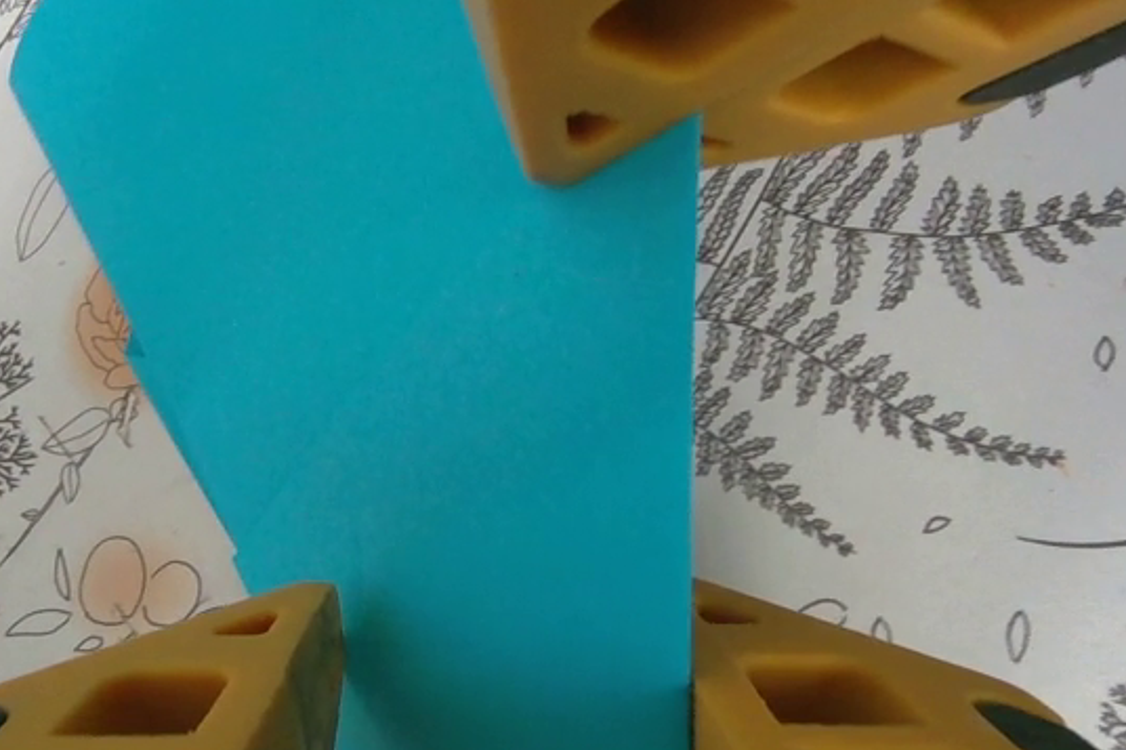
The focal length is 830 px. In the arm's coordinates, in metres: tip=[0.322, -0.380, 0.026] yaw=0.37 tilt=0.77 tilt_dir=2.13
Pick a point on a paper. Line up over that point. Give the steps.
Paper: pixel (414, 290)
Where the gripper would land: (484, 619)
Error right in the picture ≈ -0.004 m
Error up in the picture ≈ 0.036 m
Picture right, in the arm's axes = (cos(yaw), sin(yaw)) = (cos(0.37), sin(0.37)) = (0.932, 0.362)
Picture up, in the arm's axes = (-sin(yaw), cos(yaw)) = (-0.362, 0.932)
Move = error right × picture right + error up × picture up = -0.004 × (0.932, 0.362) + 0.036 × (-0.362, 0.932) = (-0.017, 0.032) m
New position = tip + move = (0.322, -0.380) + (-0.017, 0.032) = (0.305, -0.348) m
Length of the move = √((-0.017)² + 0.032²) = 0.036 m
Already lined up (within 0.02 m)? 0.036 ≥ 0.02, so no
